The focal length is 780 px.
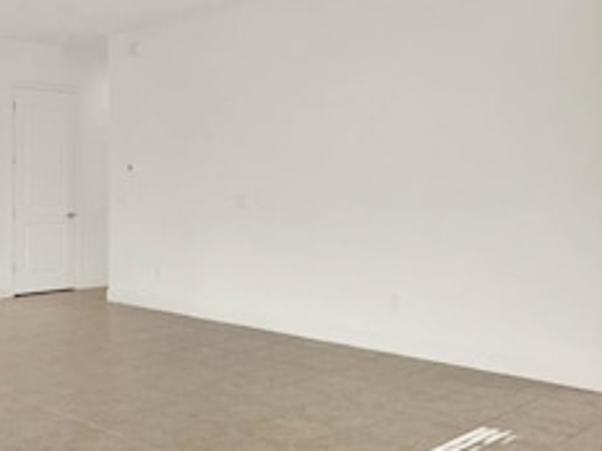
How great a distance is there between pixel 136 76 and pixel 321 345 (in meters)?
3.40

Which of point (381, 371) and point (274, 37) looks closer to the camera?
point (381, 371)

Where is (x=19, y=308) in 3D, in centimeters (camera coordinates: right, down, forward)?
(-284, 83, 778)

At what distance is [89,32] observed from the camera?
7904 millimetres

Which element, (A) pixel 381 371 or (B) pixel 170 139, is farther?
(B) pixel 170 139

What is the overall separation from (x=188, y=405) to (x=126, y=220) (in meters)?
3.73

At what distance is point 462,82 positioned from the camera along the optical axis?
527cm

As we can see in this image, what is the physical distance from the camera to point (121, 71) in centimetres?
784

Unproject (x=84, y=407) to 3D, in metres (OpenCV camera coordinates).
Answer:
(-1.24, 1.03, 4.45)

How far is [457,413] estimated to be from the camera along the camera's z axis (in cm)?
441

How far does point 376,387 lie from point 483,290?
996 mm

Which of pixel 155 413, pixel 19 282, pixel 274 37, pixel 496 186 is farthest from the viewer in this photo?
pixel 19 282

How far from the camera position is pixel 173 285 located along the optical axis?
749 centimetres

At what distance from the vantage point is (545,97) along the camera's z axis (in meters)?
4.91

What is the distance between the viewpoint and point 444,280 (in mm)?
5461

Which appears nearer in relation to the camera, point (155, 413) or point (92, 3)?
point (155, 413)

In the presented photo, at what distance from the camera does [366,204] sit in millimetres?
5874

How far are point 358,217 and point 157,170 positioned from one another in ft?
8.16

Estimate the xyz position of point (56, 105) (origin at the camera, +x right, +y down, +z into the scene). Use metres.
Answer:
(-2.86, -1.41, 8.88)

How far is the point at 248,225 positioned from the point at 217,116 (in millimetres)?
1043

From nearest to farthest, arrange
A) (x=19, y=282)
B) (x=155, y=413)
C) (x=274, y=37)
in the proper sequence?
(x=155, y=413)
(x=274, y=37)
(x=19, y=282)

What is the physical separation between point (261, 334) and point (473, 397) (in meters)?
2.23

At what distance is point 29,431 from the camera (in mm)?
4030
